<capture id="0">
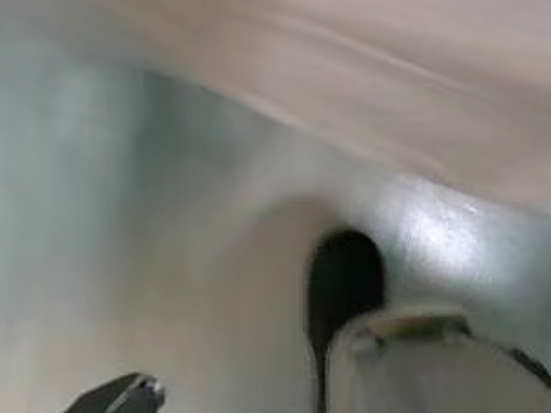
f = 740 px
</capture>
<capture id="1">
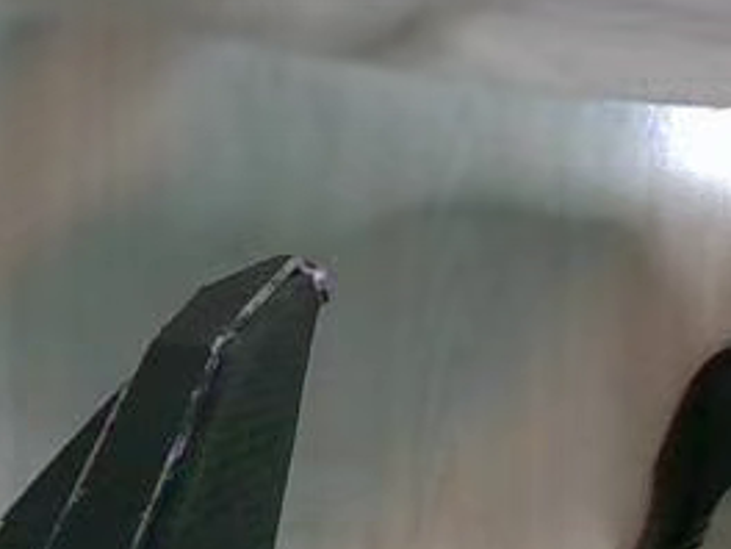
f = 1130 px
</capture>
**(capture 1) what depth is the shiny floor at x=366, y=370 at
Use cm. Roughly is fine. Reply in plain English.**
Depth: 69 cm.

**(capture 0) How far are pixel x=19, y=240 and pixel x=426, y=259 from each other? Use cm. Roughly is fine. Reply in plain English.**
Best guess: 35 cm.

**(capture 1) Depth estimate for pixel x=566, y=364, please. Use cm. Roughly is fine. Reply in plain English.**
67 cm or so.

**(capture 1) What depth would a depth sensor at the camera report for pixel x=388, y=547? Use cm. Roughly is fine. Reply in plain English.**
Maybe 71 cm.

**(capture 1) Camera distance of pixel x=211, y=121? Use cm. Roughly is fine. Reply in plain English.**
Maybe 68 cm.

